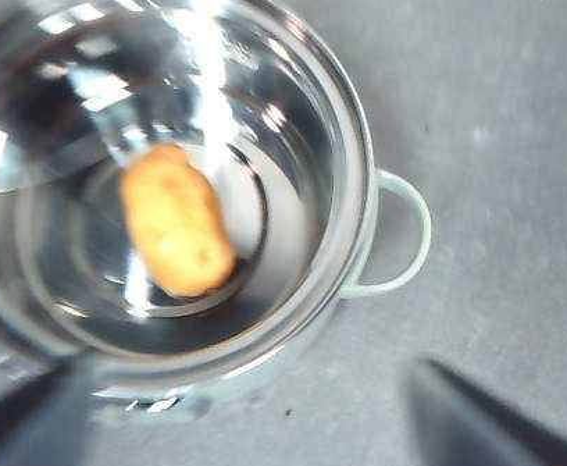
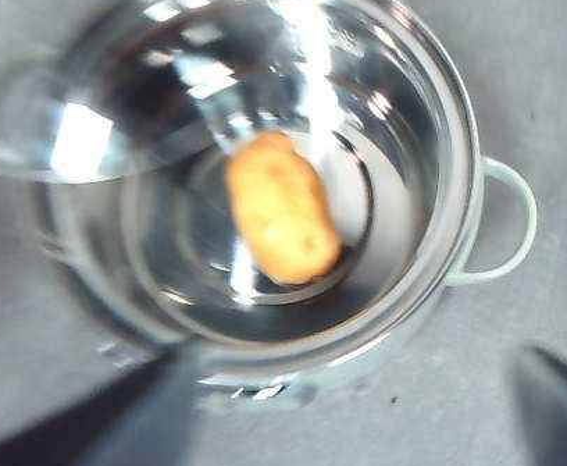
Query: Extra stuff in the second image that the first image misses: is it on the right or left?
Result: left
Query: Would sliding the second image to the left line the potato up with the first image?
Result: yes
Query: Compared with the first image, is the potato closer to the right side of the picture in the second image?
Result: yes
